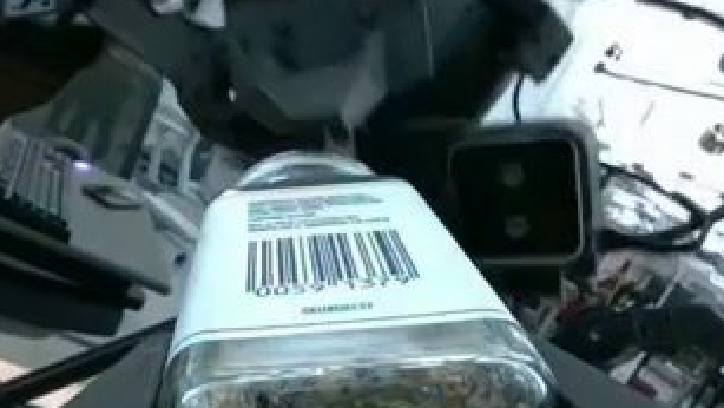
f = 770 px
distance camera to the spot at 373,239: 0.11 m
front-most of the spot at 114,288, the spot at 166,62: The spot at 166,62
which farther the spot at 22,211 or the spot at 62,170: The spot at 62,170
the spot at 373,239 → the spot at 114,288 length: 1.15 m
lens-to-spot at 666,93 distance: 5.26 m
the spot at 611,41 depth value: 5.54 m
